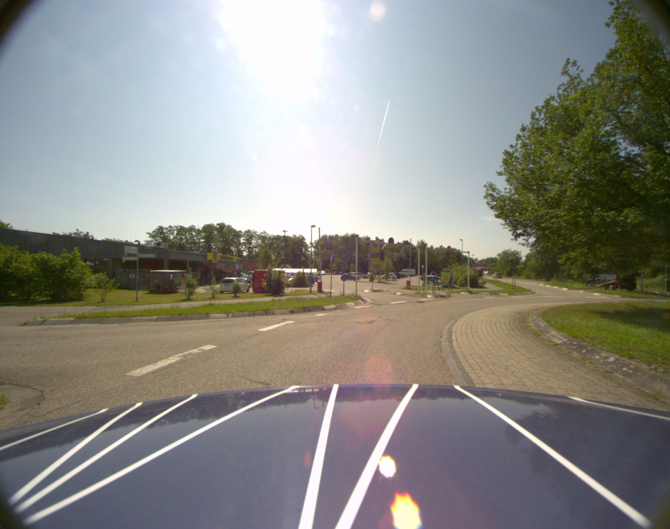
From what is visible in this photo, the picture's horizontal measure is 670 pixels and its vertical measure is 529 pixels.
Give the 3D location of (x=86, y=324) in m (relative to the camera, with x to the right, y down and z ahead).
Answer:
(-7.96, 1.83, 7.51)

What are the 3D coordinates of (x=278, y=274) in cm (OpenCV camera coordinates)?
(-483, 63, 1947)

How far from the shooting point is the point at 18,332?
6.96m

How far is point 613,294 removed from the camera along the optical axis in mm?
19653

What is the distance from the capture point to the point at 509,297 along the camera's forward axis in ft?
62.0

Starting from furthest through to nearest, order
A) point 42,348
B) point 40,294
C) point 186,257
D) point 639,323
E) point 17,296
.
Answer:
point 186,257 → point 17,296 → point 40,294 → point 639,323 → point 42,348

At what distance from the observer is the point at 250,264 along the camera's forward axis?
243 feet

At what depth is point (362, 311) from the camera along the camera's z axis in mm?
10837

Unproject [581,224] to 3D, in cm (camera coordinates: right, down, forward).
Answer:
(645, -112, 619)

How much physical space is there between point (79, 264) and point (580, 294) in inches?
1598

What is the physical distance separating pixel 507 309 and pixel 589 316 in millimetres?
2882

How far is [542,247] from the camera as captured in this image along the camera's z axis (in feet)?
33.2

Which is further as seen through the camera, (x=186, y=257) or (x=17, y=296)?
(x=186, y=257)

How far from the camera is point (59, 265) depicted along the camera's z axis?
13708 millimetres

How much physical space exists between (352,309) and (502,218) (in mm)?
8528

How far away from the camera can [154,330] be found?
7135mm

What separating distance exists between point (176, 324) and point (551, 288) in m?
39.6

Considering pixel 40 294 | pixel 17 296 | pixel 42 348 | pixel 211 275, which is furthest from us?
pixel 211 275

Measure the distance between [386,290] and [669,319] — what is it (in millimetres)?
17618

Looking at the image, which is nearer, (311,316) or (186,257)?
(311,316)

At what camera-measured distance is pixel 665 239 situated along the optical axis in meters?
6.37

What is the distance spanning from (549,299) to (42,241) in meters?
49.3

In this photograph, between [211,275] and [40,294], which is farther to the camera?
[211,275]
